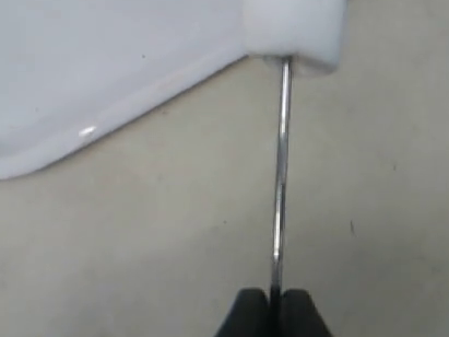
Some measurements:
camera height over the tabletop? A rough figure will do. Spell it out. one hundred seventy-nine millimetres
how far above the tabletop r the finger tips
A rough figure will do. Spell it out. sixty-eight millimetres
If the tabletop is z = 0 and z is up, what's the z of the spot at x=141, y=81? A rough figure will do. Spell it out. zero millimetres
